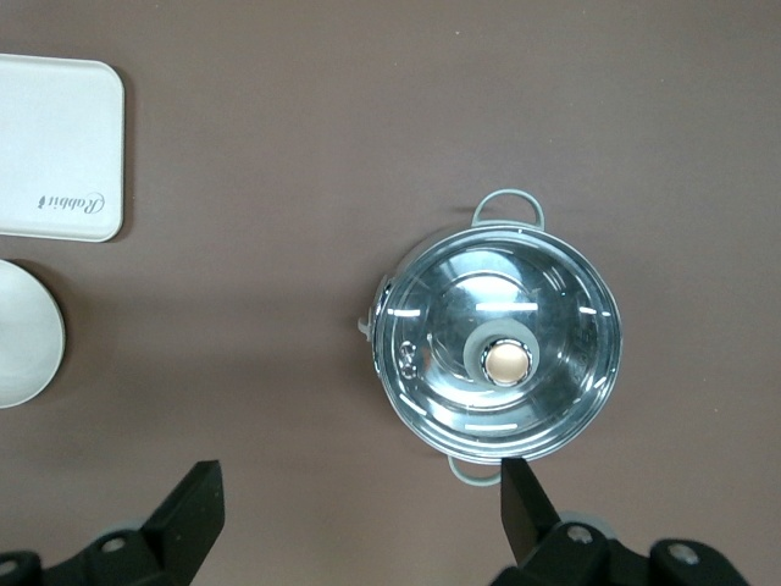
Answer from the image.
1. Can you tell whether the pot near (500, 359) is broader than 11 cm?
Yes
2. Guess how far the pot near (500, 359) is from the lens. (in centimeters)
41.6
